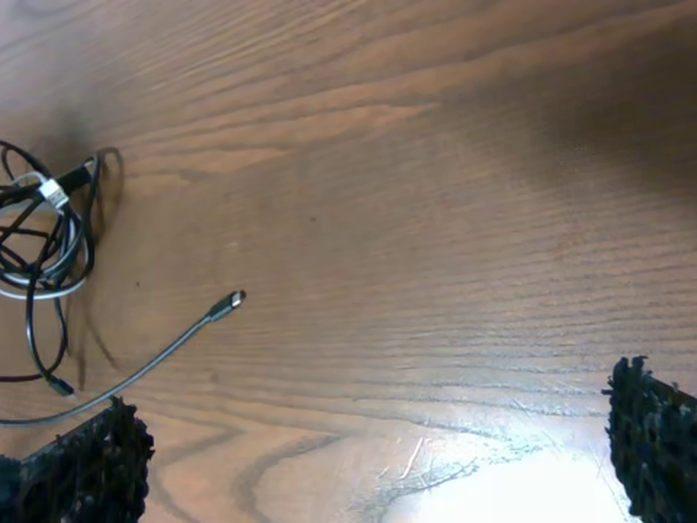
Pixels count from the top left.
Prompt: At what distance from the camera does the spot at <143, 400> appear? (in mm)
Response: Approx. 376 millimetres

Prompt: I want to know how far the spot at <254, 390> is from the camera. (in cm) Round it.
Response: Approx. 32 centimetres

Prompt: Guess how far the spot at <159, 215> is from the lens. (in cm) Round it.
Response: Approx. 38 centimetres

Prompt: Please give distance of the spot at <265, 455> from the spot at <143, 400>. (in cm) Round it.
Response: Approx. 13 centimetres

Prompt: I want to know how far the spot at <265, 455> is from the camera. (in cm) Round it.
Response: Approx. 31 centimetres

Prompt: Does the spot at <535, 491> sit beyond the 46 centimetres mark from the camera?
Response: No

